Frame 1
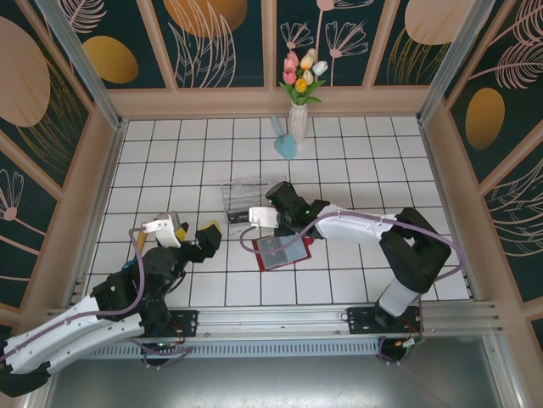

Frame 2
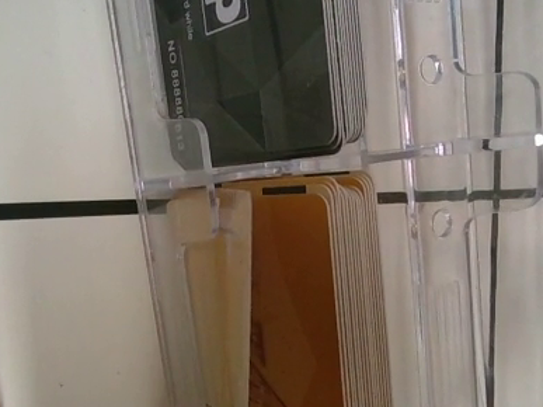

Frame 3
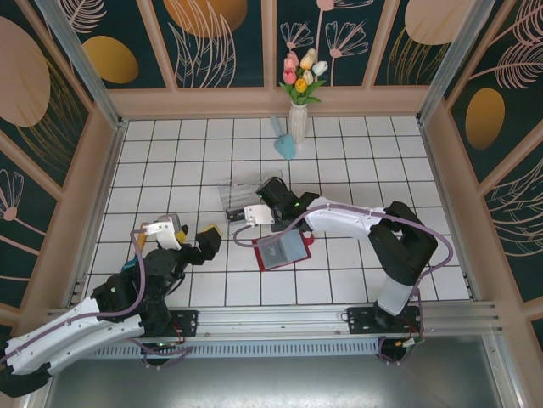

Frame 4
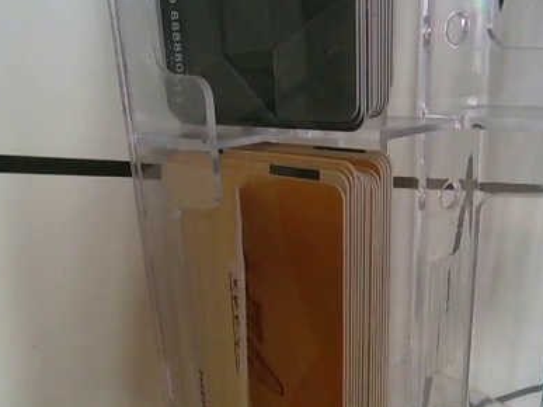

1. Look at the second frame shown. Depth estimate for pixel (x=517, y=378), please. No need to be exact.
24 centimeters
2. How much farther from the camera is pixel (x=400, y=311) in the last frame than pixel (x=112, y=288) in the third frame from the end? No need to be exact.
6 centimeters
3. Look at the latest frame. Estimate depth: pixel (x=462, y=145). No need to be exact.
21 centimeters
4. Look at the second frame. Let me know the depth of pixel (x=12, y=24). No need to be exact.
13 centimeters
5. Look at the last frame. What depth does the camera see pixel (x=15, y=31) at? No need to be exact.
11 centimeters
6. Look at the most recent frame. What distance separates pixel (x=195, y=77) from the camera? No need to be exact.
12 centimeters
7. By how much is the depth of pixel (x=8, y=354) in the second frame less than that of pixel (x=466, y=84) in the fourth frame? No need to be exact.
8 centimeters
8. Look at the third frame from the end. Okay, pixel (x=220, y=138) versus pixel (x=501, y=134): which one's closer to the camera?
Pixel (x=220, y=138)
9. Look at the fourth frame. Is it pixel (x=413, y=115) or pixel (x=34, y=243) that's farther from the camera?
Pixel (x=413, y=115)
